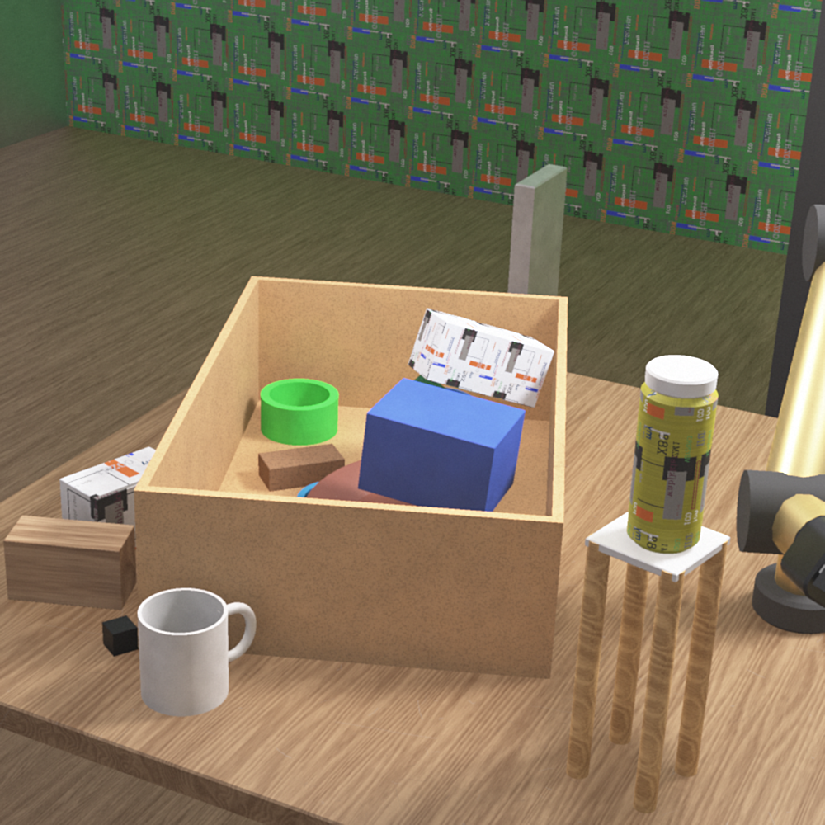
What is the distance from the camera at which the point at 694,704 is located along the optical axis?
1.39 m

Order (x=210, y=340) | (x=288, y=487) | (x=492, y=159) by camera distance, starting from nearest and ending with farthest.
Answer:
(x=288, y=487) < (x=210, y=340) < (x=492, y=159)

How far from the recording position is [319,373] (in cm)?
208.8

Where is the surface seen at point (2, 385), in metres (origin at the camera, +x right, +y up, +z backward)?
(-0.963, 0.063, -3.802)

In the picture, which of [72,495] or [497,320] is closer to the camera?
[72,495]

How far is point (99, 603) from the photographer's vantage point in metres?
1.64

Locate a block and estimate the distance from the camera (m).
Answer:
(70, 562), 1.619 m

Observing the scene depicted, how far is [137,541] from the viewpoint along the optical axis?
153.1cm

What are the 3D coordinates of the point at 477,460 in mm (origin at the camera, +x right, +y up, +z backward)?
(64, -47, -1589)

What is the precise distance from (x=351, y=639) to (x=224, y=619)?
0.473ft

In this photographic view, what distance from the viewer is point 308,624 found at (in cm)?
155.1

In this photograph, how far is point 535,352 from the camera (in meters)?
1.84

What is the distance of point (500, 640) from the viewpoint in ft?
5.05

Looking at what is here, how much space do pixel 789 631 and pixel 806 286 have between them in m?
1.06

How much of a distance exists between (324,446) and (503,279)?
273.8 centimetres

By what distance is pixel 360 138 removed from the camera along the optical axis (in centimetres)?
542.0

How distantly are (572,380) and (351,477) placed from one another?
1.784ft

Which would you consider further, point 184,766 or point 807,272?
point 807,272
